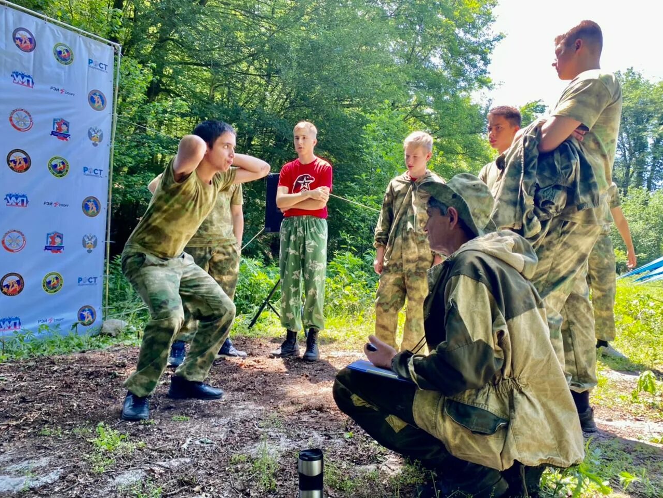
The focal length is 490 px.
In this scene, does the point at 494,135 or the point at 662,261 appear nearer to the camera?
the point at 494,135

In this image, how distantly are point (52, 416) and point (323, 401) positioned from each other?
1729 millimetres

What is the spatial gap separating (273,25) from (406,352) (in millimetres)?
12695

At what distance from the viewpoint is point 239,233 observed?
194 inches

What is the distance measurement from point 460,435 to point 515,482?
0.42 metres

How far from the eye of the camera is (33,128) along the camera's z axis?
5.40m

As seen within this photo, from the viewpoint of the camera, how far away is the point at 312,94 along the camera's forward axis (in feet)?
42.6

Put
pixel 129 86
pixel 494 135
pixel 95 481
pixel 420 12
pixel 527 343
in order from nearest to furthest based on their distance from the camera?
pixel 527 343 → pixel 95 481 → pixel 494 135 → pixel 129 86 → pixel 420 12

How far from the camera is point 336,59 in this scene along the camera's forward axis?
1283cm

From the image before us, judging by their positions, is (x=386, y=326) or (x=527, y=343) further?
(x=386, y=326)

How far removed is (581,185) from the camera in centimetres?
276

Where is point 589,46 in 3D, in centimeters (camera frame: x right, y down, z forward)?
(153, -120, 288)

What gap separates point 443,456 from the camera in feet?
7.18

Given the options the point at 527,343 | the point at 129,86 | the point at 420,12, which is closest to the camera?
the point at 527,343

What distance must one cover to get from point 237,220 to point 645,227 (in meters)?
33.3

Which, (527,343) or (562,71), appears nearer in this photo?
(527,343)

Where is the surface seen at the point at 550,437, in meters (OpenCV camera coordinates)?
(0.83, 0.71, 1.84)

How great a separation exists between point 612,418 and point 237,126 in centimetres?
1148

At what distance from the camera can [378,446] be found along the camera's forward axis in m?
2.67

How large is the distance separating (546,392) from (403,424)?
664 millimetres

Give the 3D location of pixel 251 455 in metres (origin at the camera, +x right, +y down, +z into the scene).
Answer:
(-0.41, 1.06, 2.51)

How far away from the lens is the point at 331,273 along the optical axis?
9062 millimetres

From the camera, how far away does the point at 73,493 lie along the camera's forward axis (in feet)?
6.90
